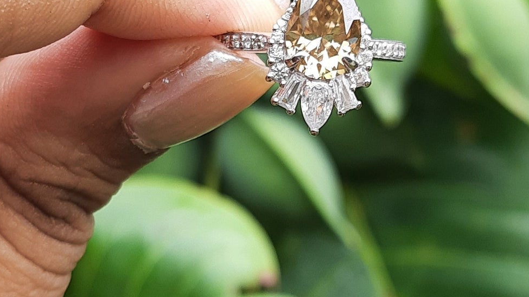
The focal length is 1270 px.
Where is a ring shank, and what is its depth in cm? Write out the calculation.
Pixel: (265, 39)
Edge pixels: (214, 37), (406, 51)
Size in pixels = sqrt((406 - 214)**2 + (51 - 37)**2) = 193 px
Physical size ~ 2.0 cm
Depth = focal length * physical size / size in pixels = 1270 * 2.0 / 193 = 13.2 cm
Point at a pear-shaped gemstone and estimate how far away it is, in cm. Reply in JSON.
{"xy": [322, 39], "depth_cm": 13.2}
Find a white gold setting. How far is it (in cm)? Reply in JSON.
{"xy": [318, 51], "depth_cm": 13.2}
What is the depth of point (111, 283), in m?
0.180
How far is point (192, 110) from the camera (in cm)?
12.7
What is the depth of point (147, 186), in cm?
18.2
